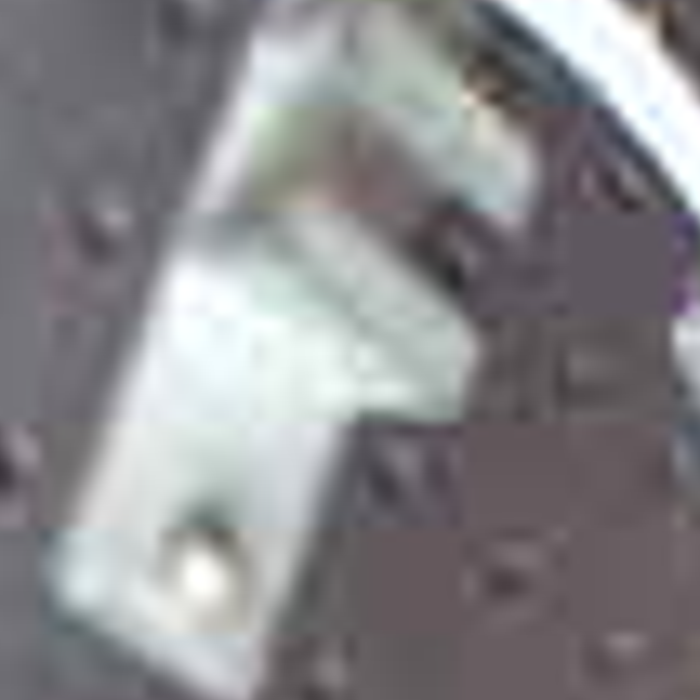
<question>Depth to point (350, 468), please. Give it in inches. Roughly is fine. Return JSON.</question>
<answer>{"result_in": 7}</answer>
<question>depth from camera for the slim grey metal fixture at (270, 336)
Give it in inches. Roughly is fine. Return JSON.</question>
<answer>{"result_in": 7}</answer>
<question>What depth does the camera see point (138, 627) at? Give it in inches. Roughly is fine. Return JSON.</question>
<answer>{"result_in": 7}</answer>
